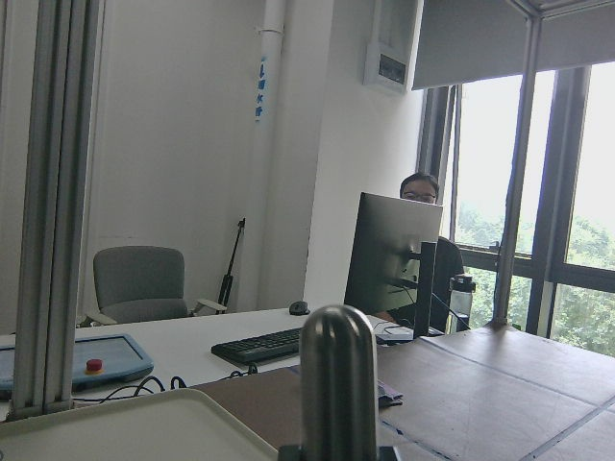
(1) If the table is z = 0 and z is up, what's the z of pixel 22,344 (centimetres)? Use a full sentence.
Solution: Relative to the table, the height of pixel 22,344 is 10.3 centimetres.
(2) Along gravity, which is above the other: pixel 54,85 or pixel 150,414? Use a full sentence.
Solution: The one that's higher is pixel 54,85.
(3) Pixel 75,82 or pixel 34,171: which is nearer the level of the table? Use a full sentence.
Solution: The one that's lower is pixel 34,171.
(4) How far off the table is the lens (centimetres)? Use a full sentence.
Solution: The lens's height over the table is 30.9 centimetres.
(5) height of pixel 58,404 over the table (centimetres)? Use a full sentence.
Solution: Measured up from the table, pixel 58,404 is at 2.4 centimetres.
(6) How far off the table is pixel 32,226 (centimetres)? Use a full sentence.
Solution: Measured up from the table, pixel 32,226 is at 24.5 centimetres.
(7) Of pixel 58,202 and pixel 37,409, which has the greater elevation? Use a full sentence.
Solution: Of pixel 58,202 and pixel 37,409, pixel 58,202 is higher.
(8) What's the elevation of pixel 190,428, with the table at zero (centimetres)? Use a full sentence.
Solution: Relative to the table, the height of pixel 190,428 is 0.0 centimetres.
